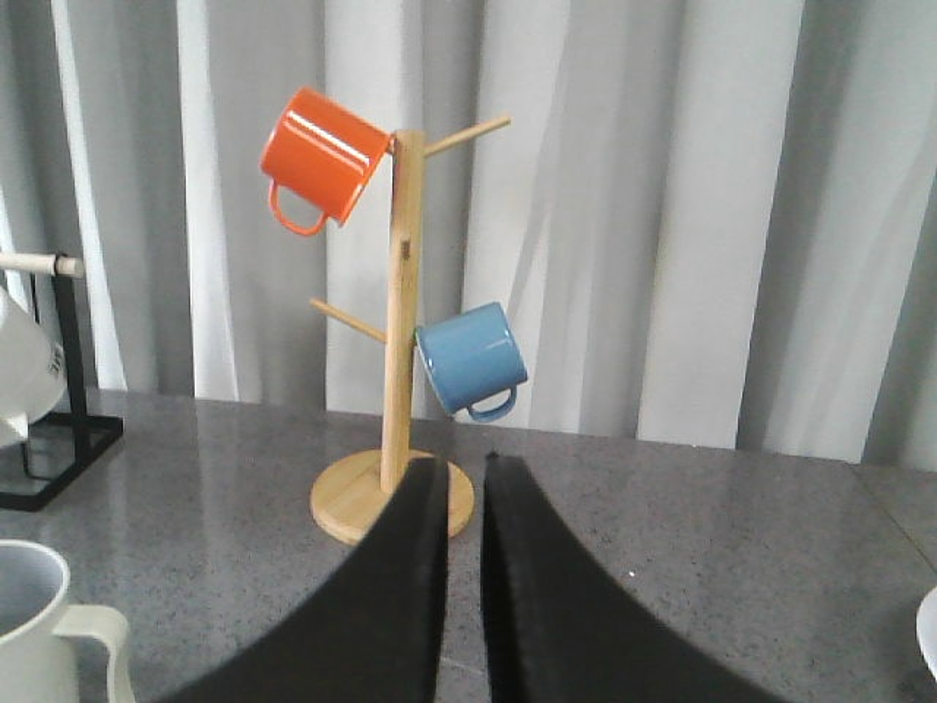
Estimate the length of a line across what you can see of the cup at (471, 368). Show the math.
Actual size ≈ 6.8 cm
Edge pixels: (431, 382), (518, 352)
Apparent size = √((518 − 431)² + (382 − 352)²) = 92 px
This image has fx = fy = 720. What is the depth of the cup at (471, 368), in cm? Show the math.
Depth = focal length × actual size / apparent size = 720 × 6.8 / 92 = 53.2 cm
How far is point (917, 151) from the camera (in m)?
0.589
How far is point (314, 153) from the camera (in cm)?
46.6
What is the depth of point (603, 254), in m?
0.665
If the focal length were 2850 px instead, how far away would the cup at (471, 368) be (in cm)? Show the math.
Depth = focal length × actual size / apparent size = 2850 × 6.8 / 92 = 210.7 cm
